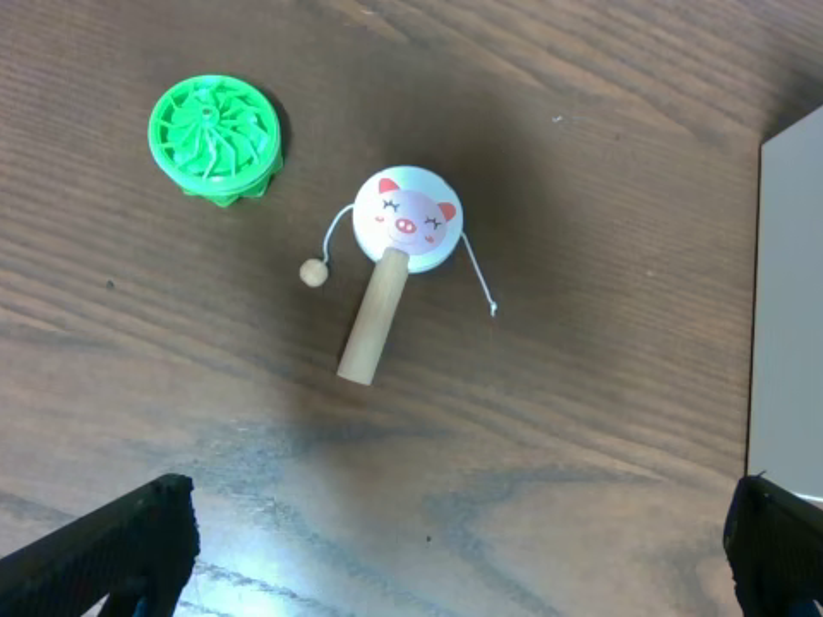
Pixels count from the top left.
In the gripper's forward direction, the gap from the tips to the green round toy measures 164 millimetres.
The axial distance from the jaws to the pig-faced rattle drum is 173 millimetres.
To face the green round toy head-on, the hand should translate 97 millimetres left and 39 millimetres up.
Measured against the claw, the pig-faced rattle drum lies left.
